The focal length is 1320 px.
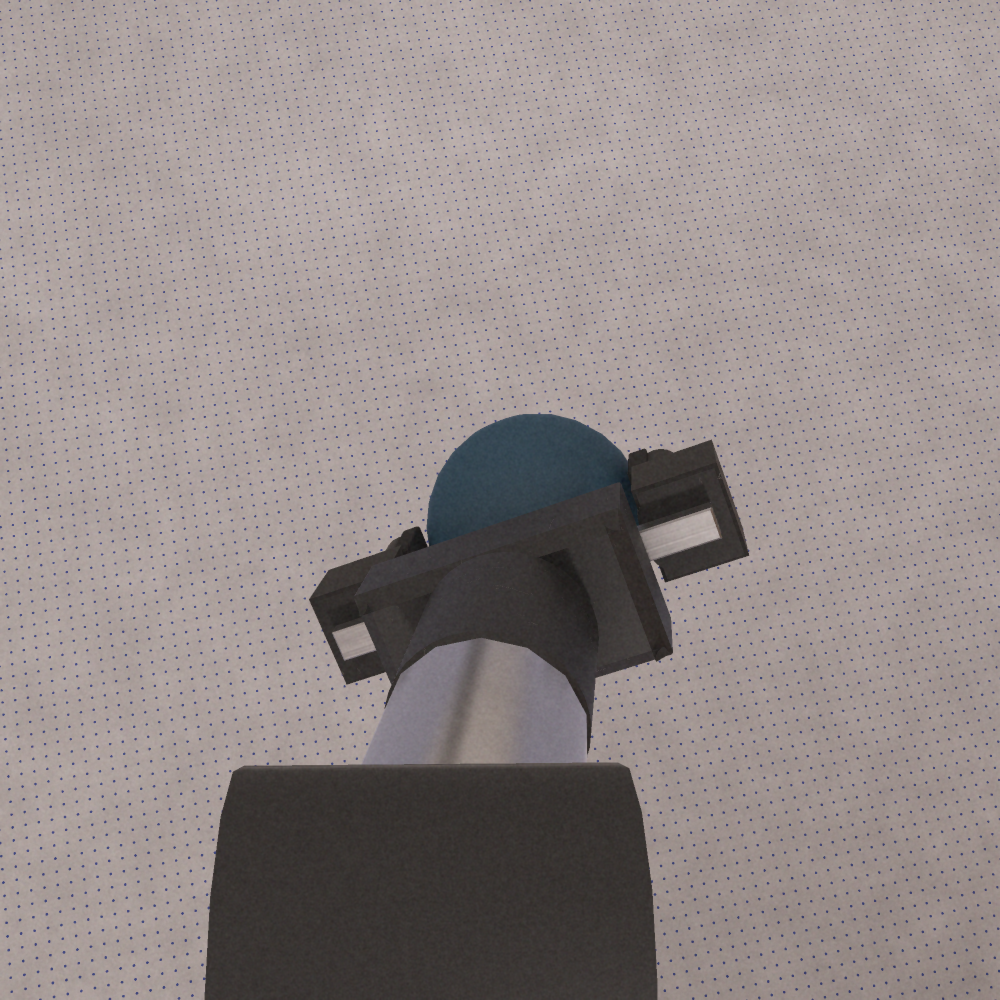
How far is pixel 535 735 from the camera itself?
22.9 cm

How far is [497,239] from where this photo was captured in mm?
1503

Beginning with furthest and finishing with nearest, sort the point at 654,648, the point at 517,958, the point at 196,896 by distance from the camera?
the point at 196,896
the point at 654,648
the point at 517,958

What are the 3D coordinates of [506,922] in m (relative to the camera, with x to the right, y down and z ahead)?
(0.001, 0.056, 0.175)

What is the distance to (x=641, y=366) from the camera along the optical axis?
1.456 meters

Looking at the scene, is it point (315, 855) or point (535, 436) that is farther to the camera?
point (535, 436)

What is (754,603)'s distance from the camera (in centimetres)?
136.5

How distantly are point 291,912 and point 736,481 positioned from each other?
127.3 centimetres

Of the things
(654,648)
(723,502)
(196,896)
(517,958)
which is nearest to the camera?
(517,958)

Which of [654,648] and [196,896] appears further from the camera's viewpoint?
[196,896]

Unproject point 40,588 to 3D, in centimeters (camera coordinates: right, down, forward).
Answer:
(-46.5, 8.9, 133.0)

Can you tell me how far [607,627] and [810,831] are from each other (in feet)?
3.451

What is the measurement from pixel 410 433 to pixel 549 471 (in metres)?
1.052

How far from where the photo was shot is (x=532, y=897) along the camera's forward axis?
17.6 cm

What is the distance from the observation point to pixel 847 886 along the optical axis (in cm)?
126.9

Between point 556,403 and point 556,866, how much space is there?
126.6 centimetres

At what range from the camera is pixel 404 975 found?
17.2 centimetres

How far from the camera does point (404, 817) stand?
184 millimetres

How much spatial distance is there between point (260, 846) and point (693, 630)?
1.197 metres

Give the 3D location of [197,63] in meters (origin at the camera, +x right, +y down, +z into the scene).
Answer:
(-0.360, -0.520, 1.567)

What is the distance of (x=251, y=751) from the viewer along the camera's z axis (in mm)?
1284

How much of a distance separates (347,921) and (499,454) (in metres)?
0.212
